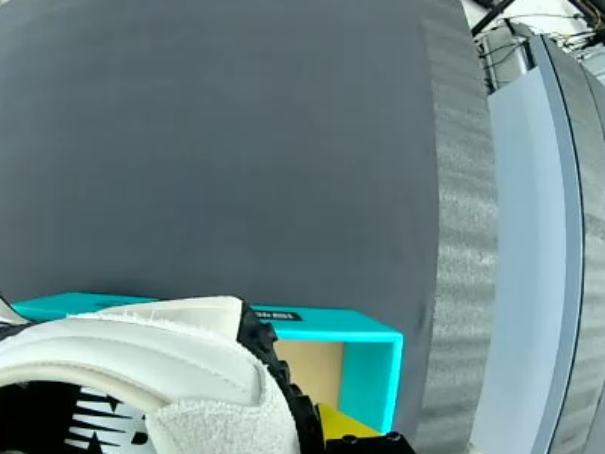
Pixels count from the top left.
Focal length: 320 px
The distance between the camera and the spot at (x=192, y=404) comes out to 2.3 in.
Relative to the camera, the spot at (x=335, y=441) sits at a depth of 3.1 in.
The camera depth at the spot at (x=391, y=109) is 16.9 in.
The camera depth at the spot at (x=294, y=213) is 15.2 in.
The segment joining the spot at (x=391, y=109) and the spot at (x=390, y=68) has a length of 3.1 in.
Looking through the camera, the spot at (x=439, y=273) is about 16.2 in away.
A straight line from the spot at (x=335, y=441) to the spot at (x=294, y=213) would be 12.5 in long.
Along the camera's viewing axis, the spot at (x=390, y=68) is 17.4 in out.
